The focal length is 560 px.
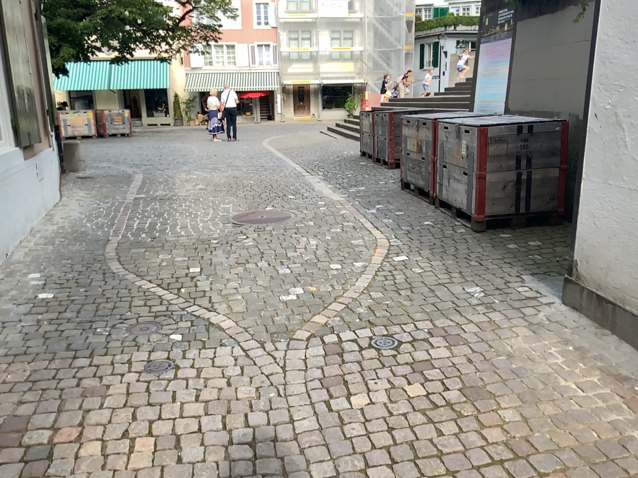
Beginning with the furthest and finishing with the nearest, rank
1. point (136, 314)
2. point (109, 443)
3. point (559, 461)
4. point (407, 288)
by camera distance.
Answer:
point (407, 288), point (136, 314), point (109, 443), point (559, 461)

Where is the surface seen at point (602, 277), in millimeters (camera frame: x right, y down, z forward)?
(1530, 209, 3023)

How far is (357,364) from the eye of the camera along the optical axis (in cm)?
283

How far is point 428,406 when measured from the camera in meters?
2.43

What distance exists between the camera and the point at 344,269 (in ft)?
13.9

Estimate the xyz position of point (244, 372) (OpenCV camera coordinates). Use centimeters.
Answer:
(-37, 67, 278)

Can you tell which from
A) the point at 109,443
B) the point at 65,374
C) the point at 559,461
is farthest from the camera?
the point at 65,374

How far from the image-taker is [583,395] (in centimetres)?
245

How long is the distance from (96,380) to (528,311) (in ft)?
7.87

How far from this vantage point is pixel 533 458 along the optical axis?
81.4 inches

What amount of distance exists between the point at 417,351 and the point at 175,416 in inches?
49.6

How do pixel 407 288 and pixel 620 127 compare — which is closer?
pixel 620 127

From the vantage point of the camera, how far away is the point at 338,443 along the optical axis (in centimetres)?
223

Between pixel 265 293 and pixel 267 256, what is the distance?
30.9 inches

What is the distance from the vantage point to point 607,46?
2.96m

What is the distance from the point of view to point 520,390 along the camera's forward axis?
2509mm

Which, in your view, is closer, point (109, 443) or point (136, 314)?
point (109, 443)

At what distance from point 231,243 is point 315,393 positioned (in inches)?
100

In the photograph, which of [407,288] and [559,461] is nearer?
[559,461]

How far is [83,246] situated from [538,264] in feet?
12.3

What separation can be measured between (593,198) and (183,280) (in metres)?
2.73

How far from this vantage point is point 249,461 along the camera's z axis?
2125 millimetres

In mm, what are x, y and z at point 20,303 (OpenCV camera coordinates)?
(-1907, 415, 3559)
